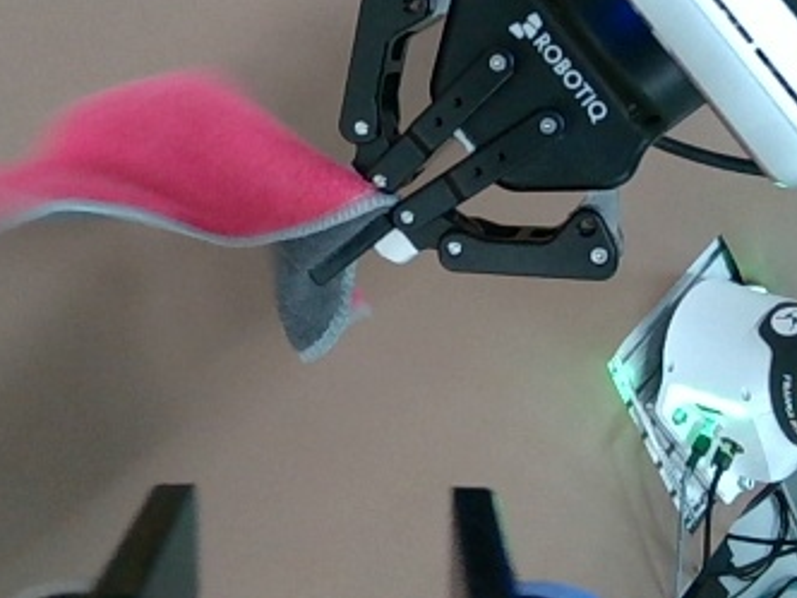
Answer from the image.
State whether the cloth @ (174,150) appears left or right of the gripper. left
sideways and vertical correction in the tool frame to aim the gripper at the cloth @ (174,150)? left by 5.7 centimeters and up by 6.1 centimeters
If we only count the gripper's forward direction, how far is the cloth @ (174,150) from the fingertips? 14.2 centimeters
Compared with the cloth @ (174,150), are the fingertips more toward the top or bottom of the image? bottom
